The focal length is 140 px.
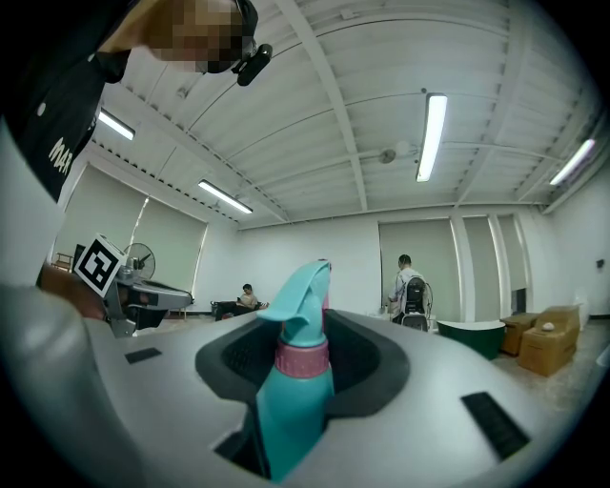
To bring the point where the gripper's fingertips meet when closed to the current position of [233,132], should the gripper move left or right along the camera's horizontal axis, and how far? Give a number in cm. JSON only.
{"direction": "left", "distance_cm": 85.7}

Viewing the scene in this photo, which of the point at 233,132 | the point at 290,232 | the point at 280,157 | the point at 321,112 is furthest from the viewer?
the point at 290,232

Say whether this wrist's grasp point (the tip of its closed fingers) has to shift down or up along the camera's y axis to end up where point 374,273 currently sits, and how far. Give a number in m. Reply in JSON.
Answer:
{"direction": "down", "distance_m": 0.500}

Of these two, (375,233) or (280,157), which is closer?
(280,157)

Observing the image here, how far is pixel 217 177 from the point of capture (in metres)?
1.942

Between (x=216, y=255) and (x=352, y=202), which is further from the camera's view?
(x=216, y=255)

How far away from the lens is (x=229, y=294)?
361.1 centimetres

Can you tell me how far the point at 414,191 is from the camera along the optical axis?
81.95 inches

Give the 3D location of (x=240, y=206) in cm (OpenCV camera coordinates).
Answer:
(-118.2, -64.3, 244.1)

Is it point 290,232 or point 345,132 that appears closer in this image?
point 345,132

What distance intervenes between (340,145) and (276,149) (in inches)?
31.78

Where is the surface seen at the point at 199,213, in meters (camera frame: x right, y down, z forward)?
(-2.706, -0.709, 3.153)

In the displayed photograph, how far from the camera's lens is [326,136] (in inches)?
56.66

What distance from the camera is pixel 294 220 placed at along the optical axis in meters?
3.307

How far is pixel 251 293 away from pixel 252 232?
1.766 m

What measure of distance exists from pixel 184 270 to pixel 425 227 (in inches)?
208.50

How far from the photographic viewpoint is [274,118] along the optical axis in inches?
49.09

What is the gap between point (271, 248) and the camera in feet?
11.461

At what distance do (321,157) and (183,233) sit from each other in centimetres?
351.2

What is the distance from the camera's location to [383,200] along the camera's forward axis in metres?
2.483

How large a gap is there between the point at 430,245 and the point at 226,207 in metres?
4.485

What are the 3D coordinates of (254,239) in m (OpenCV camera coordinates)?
(-1.395, -0.056, 3.817)

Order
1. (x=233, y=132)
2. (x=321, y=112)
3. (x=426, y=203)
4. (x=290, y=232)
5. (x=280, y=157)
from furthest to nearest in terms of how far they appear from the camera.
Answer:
(x=290, y=232) → (x=426, y=203) → (x=280, y=157) → (x=233, y=132) → (x=321, y=112)

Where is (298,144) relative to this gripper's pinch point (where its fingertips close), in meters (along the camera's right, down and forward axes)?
(-0.080, -1.252, 1.466)

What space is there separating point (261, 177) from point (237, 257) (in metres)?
2.573

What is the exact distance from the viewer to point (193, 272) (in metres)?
3.017

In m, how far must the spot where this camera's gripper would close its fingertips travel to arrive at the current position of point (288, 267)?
3.092
